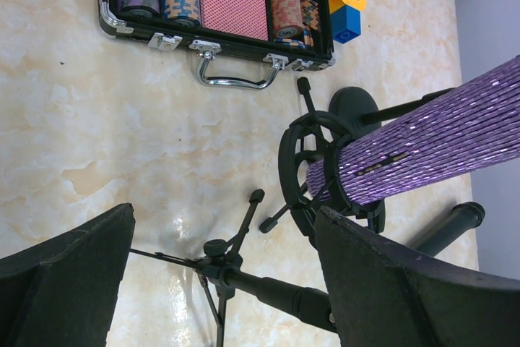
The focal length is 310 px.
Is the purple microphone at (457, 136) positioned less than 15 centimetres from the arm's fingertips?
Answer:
yes
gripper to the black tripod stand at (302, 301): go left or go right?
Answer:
right
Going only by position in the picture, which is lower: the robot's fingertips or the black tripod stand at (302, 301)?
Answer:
the black tripod stand at (302, 301)
